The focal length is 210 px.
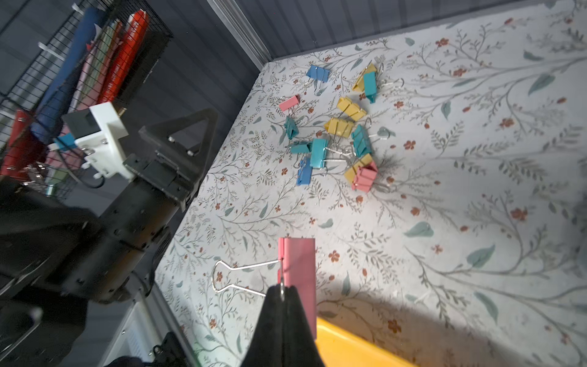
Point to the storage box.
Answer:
[352, 346]

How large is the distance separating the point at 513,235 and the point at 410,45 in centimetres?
34.6

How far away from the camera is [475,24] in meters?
0.341

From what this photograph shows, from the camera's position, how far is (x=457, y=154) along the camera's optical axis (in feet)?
0.926

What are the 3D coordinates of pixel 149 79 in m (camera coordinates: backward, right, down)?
(-0.512, -0.335, -0.232)

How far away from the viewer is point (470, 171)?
267 millimetres

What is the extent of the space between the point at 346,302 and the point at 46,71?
0.625 meters

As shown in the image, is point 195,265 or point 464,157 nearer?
point 464,157

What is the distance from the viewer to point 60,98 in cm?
29.9

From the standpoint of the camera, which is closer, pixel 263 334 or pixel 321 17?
pixel 263 334

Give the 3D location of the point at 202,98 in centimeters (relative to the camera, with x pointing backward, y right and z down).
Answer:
(-61.1, -24.4, -22.6)

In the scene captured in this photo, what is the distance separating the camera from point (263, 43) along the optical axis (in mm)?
672

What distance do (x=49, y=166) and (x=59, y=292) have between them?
23.0 cm

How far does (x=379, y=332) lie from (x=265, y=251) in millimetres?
217

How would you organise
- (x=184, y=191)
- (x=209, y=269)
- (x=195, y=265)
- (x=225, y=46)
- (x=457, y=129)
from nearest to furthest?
(x=184, y=191)
(x=457, y=129)
(x=209, y=269)
(x=195, y=265)
(x=225, y=46)

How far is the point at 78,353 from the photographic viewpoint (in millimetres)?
524

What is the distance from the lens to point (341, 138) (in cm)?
40.5

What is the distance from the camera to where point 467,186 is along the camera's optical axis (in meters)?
0.262

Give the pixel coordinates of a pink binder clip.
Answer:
[298, 266]
